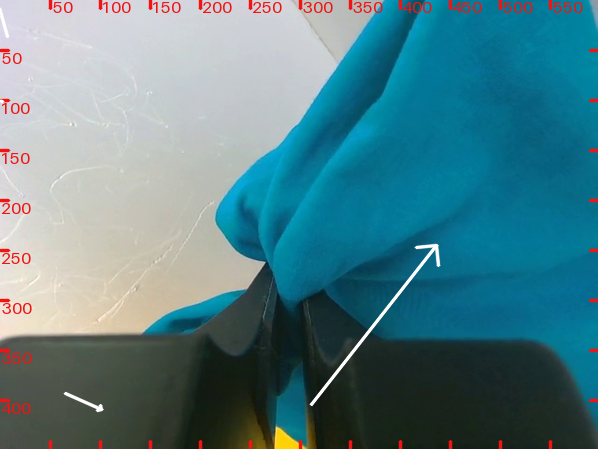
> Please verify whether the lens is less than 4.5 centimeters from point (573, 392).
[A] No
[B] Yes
[B]
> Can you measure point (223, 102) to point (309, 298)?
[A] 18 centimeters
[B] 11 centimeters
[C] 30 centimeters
[C]
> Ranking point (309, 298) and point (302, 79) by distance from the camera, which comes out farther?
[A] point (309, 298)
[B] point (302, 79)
[B]
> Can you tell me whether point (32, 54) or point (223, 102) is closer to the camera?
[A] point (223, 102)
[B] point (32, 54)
[B]
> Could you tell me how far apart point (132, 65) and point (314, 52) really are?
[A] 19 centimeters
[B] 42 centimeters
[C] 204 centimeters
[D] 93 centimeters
[A]
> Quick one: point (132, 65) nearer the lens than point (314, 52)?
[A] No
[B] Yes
[B]
